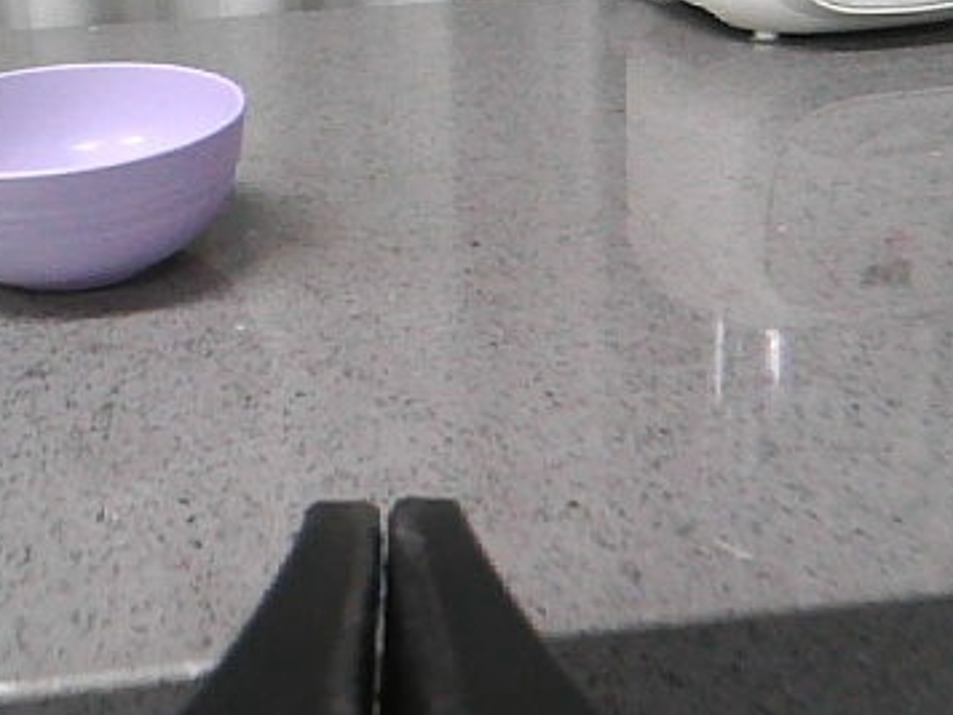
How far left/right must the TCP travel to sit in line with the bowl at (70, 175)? Left: 9.7 cm.
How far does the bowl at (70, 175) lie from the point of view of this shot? 42.0 cm.
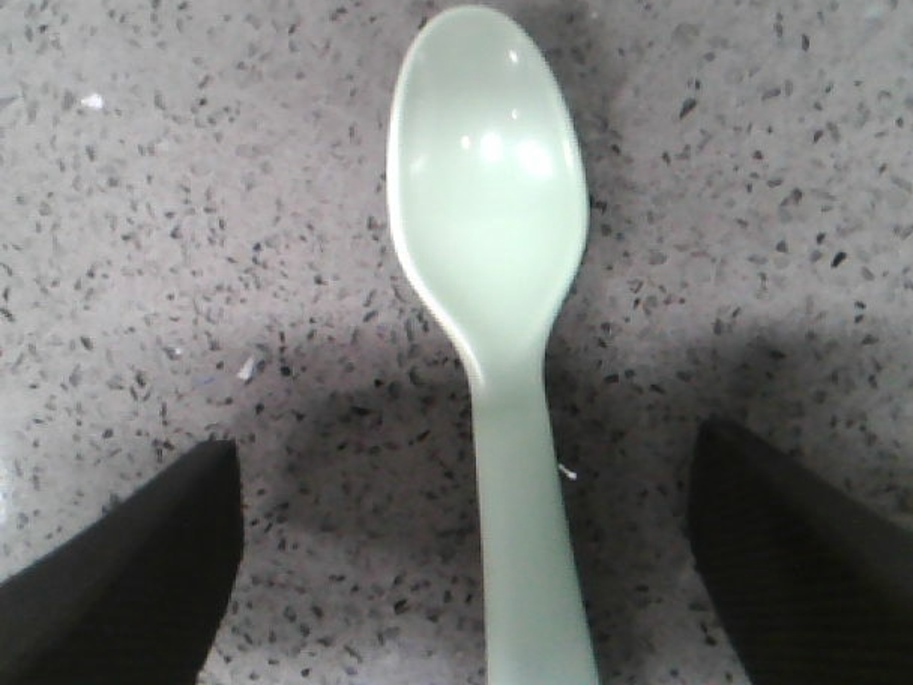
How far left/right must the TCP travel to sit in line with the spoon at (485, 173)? Right: 0.4 cm.
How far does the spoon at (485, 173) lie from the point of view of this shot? 12.9 cm.
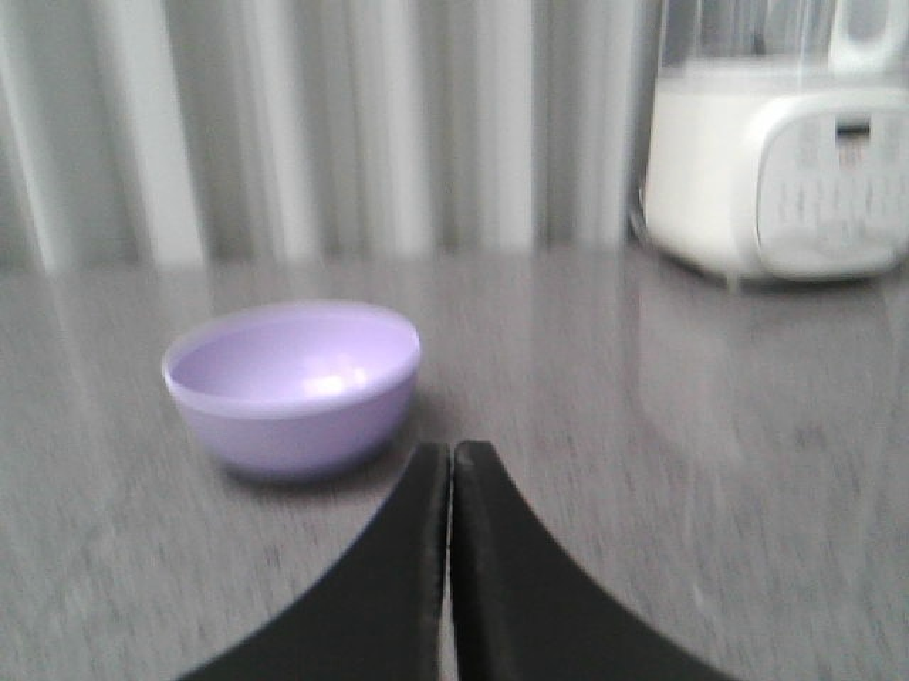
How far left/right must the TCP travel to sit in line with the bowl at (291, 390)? Left: 9.5 cm.
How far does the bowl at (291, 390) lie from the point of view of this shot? 42.6 cm.
